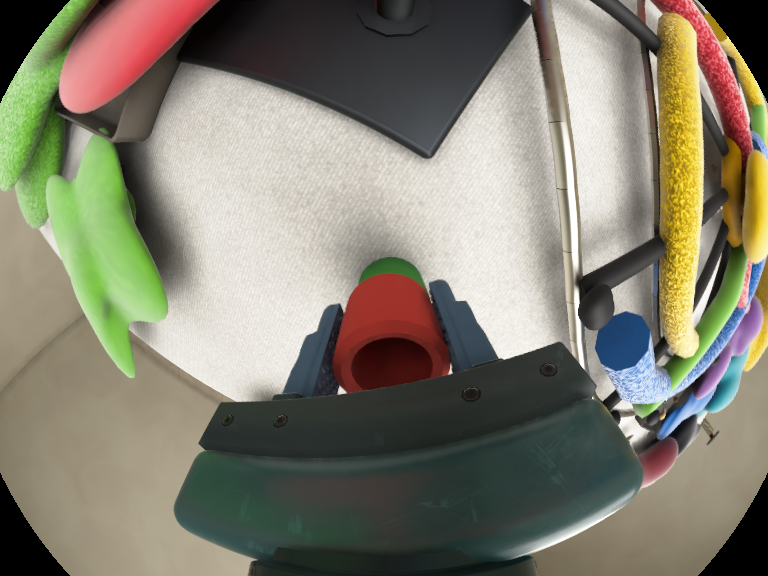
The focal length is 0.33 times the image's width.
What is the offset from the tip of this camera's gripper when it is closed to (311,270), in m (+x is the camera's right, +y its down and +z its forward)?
(-0.059, -0.025, 0.043)

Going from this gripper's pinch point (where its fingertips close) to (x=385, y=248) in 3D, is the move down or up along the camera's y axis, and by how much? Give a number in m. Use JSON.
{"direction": "up", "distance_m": 0.040}

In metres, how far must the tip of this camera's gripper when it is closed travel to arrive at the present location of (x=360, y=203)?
0.077

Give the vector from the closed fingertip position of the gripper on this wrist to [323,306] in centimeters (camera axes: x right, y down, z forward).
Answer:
(-5.2, 0.4, 5.7)

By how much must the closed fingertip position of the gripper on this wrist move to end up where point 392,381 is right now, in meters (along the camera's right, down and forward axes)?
(0.002, 0.037, -0.027)

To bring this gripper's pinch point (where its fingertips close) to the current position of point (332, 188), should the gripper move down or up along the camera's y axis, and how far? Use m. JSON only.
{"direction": "up", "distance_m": 0.081}

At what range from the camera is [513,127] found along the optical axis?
14.7cm

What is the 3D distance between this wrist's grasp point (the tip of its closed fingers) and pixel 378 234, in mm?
60

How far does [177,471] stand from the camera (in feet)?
2.700

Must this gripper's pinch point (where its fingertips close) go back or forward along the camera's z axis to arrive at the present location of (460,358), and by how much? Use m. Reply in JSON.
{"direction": "back", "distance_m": 0.068}

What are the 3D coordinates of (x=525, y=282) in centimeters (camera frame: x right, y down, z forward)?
(12.3, -0.5, 20.0)

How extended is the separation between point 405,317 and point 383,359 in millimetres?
51

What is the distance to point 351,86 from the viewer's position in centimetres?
12.9

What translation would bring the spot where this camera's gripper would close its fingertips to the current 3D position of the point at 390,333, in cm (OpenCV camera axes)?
(0.0, 0.6, -5.5)

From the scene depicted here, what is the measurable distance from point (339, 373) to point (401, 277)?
61 millimetres

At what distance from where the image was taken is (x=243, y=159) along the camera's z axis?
0.157 meters

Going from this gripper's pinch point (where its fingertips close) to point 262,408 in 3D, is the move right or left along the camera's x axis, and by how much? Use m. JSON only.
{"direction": "left", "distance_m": 0.039}

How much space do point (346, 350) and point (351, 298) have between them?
0.137 feet

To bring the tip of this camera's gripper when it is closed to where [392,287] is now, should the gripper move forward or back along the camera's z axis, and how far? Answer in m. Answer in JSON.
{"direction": "back", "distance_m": 0.027}

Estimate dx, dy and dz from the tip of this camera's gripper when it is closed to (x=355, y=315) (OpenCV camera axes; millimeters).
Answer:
(-15, 1, -41)
